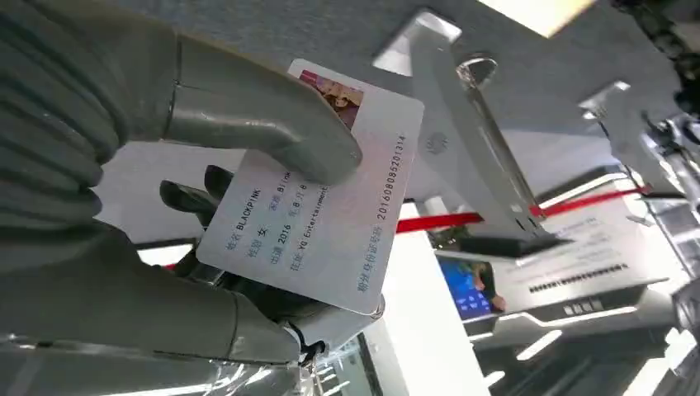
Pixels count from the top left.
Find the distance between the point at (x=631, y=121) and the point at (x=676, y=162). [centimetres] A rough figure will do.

My estimate is 133 cm.

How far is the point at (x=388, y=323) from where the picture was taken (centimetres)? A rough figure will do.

Roughly 315 cm.

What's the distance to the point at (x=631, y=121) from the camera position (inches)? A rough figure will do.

I'd estimate 104 in.

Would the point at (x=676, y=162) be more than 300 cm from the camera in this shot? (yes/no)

no

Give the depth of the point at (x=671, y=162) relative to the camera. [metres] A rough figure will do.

Its depth is about 1.57 m.

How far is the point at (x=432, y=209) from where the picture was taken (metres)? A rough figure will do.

About 4.38 m.

